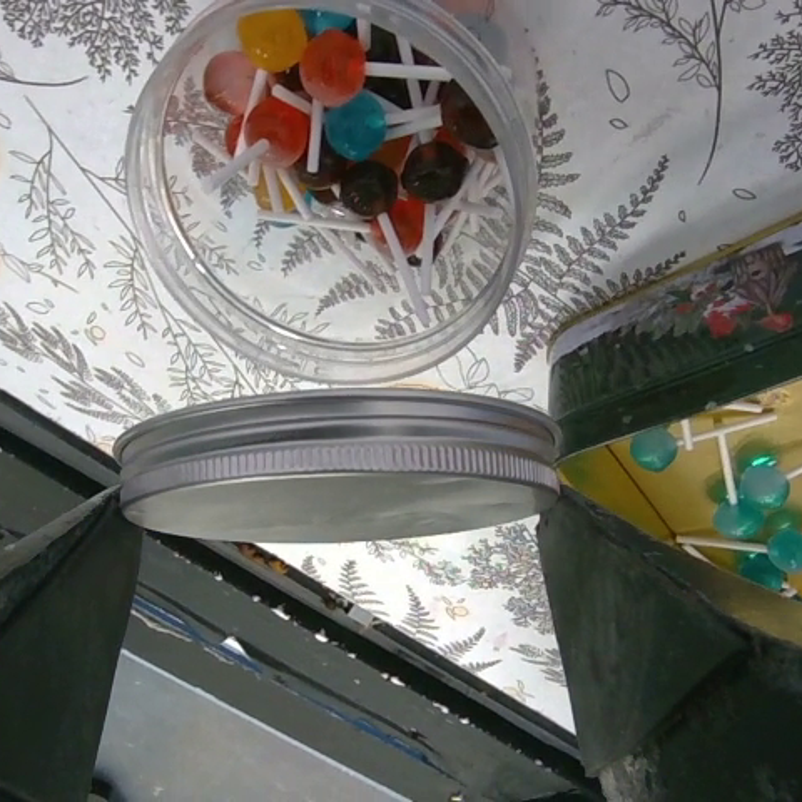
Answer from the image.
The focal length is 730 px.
> Does the lid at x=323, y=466 fail to be nearer the camera than the jar?
no
> If a lamp at the camera lit two equally pale objects, which would get more light, the jar or the lid?
the lid
